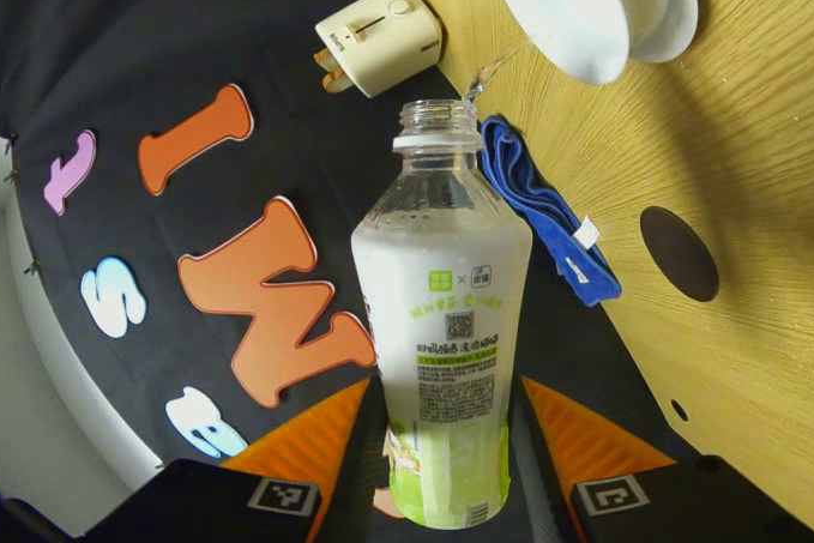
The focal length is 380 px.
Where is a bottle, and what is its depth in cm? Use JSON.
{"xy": [439, 239], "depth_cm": 9.7}
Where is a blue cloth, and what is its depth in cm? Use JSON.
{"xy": [524, 179], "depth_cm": 50.3}
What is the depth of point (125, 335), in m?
0.650
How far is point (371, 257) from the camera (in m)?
0.102
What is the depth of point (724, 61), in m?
0.113
